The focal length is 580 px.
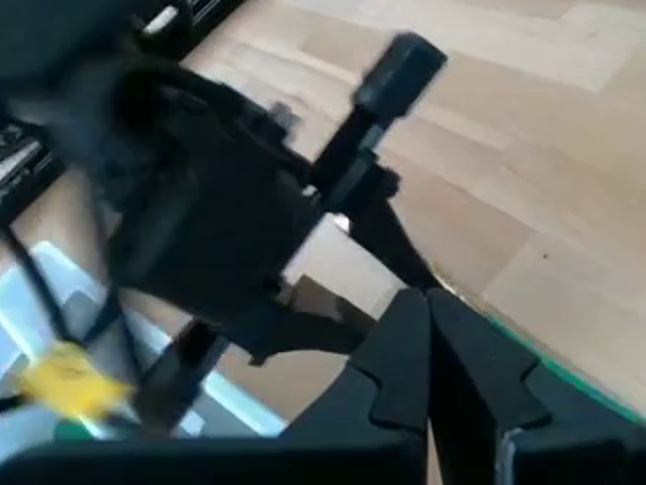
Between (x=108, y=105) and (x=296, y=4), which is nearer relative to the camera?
(x=108, y=105)

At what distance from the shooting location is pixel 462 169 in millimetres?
356

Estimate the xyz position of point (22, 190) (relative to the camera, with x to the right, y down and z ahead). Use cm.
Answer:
(-34.5, -6.1, 69.9)

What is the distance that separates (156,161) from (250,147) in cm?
3.6

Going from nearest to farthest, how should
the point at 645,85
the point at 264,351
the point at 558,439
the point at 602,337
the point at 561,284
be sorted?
the point at 558,439
the point at 264,351
the point at 602,337
the point at 561,284
the point at 645,85

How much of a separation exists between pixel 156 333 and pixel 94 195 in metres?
0.246

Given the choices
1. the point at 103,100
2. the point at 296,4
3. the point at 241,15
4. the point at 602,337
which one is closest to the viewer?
the point at 103,100

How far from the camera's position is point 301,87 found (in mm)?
527

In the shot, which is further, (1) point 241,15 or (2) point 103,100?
(1) point 241,15

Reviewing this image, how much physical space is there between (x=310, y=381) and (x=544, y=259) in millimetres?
144

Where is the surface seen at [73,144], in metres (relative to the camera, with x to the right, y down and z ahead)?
(-0.075, -0.030, 0.183)

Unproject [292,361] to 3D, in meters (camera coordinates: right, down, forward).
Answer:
(-0.017, 0.069, 0.345)

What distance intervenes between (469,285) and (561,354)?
0.064 metres

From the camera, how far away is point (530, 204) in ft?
1.025

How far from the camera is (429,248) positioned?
0.335 metres

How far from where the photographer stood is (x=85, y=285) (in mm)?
482

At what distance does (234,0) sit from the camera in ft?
2.411

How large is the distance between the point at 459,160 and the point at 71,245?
404 millimetres

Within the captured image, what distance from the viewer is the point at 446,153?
0.372 metres

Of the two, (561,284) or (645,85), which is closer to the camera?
(561,284)

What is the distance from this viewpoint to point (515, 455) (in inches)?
2.38

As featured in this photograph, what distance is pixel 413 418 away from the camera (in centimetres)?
6.1

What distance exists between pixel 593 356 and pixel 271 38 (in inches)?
19.63
